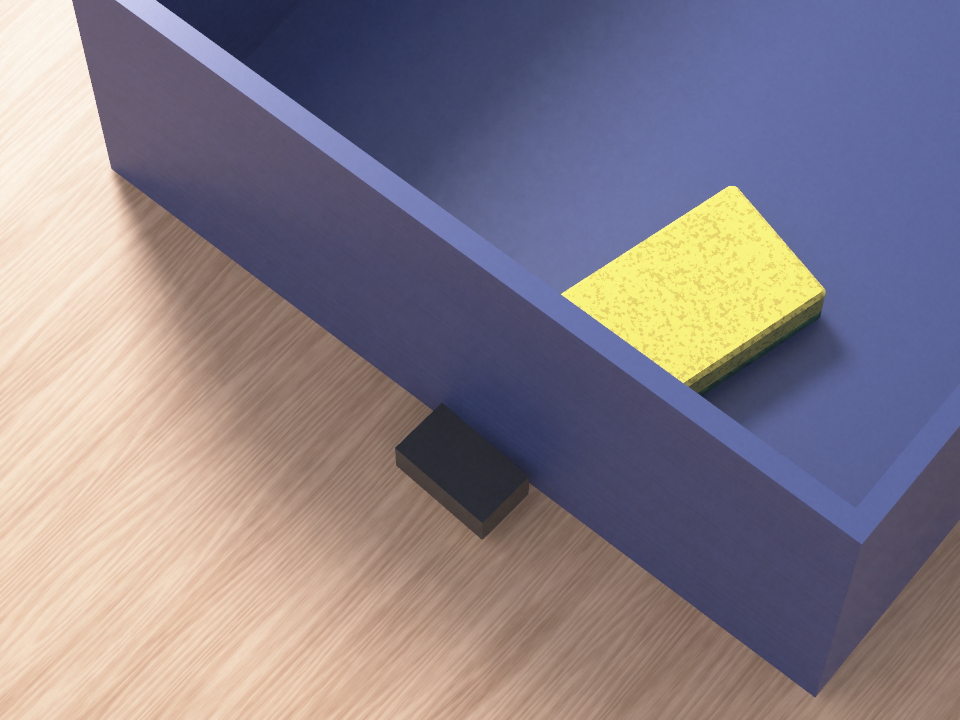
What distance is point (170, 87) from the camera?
121.2cm

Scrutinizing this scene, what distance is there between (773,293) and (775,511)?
19.4 centimetres

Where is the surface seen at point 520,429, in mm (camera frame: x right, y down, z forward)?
(17, 29, 1231)

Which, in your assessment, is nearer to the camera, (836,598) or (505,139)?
(836,598)

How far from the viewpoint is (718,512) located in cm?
115.0

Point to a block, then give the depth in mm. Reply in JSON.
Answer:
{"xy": [462, 471], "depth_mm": 1255}

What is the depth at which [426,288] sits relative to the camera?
1.18 m

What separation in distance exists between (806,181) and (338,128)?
21.5 cm

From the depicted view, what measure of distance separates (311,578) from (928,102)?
0.36 meters

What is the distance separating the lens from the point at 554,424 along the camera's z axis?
1.20 metres

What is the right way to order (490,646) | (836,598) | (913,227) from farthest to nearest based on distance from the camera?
(913,227)
(490,646)
(836,598)

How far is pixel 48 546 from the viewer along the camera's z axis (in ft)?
4.14

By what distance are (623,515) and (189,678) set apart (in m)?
0.20

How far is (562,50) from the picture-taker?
4.479 ft

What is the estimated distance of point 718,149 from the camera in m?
1.34

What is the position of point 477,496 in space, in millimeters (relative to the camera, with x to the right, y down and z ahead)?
(-1, 58, 1250)

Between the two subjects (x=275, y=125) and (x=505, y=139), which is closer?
(x=275, y=125)

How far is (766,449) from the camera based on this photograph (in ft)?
3.59
